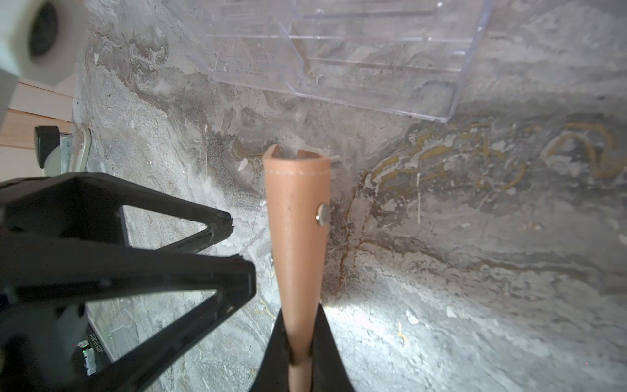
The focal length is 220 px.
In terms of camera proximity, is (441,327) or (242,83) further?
(242,83)

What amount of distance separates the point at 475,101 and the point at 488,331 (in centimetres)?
10.6

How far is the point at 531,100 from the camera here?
0.322ft

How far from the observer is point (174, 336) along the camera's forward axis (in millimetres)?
76

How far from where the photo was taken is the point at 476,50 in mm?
108

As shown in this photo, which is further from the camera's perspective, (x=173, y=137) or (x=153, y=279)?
(x=173, y=137)

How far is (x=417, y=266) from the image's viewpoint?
122 mm

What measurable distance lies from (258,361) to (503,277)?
0.179 metres

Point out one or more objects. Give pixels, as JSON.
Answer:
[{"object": "clear acrylic tiered rack", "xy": [339, 51]}]

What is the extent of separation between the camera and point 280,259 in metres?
0.068

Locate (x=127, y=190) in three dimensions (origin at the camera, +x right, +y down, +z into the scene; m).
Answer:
(-0.093, -0.001, 0.119)

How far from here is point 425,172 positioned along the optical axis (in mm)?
120

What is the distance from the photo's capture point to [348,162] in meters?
0.142

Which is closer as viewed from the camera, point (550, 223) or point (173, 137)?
point (550, 223)

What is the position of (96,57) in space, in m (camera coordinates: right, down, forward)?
(-0.335, -0.211, 0.363)

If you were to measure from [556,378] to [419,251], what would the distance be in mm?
68

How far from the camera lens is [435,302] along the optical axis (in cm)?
11.7

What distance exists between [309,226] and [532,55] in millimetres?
126
